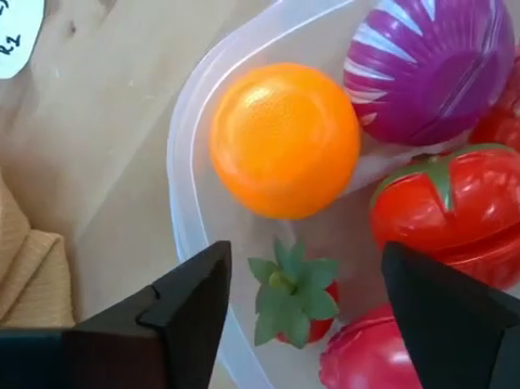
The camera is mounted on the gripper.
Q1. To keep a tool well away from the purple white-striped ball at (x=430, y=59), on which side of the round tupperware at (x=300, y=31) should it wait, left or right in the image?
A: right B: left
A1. B

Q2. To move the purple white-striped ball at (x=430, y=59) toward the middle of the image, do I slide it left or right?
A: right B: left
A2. B

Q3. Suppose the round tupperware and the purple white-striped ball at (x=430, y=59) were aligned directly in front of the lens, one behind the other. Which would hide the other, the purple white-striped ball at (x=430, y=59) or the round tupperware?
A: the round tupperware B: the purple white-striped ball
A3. B

